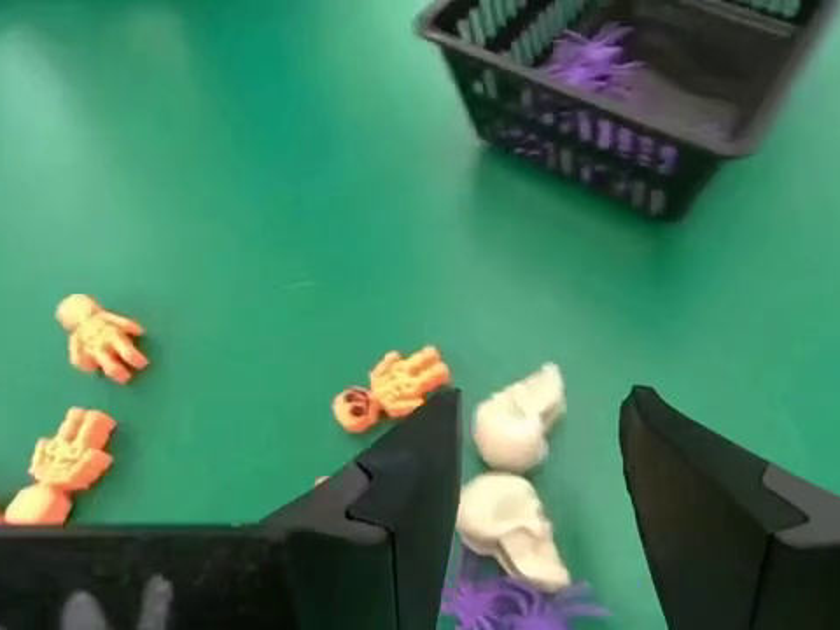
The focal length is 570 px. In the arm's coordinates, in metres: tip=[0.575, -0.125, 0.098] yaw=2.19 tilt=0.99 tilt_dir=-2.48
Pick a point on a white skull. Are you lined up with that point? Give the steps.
White skull: pixel (504, 527)
Spot straight below the gripper: (537, 495)
Offset right in the picture ≈ -0.008 m
Offset up in the picture ≈ -0.008 m
Picture right, in the arm's axes = (cos(yaw), sin(yaw)) = (cos(2.19), sin(2.19)) = (-0.580, 0.814)
Picture up, in the arm's axes = (-sin(yaw), cos(yaw)) = (-0.814, -0.580)
Move = offset right × picture right + offset up × picture up = -0.008 × (-0.580, 0.814) + (-0.008) × (-0.814, -0.580) = (0.011, -0.002) m
Goal = tip + move = (0.575, -0.125) + (0.011, -0.002) = (0.586, -0.127) m
Distance to move = √(0.011² + (-0.002)²) = 0.011 m
Lined up (within 0.02 m)? 0.011 < 0.02, so yes
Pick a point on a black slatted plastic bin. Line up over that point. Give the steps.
Black slatted plastic bin: pixel (644, 146)
Spot straight below the gripper: (537, 495)
Offset right in the picture ≈ 0.038 m
Offset up in the picture ≈ 0.100 m
Picture right, in the arm's axes = (cos(yaw), sin(yaw)) = (cos(2.19), sin(2.19)) = (-0.580, 0.814)
Picture up, in the arm's axes = (-sin(yaw), cos(yaw)) = (-0.814, -0.580)
Move = offset right × picture right + offset up × picture up = 0.038 × (-0.580, 0.814) + 0.100 × (-0.814, -0.580) = (-0.103, -0.027) m
Goal = tip + move = (0.575, -0.125) + (-0.103, -0.027) = (0.472, -0.152) m
Distance to move = √((-0.103)² + (-0.027)²) = 0.106 m
Lined up already (within 0.02 m)? 0.106 ≥ 0.02, so no
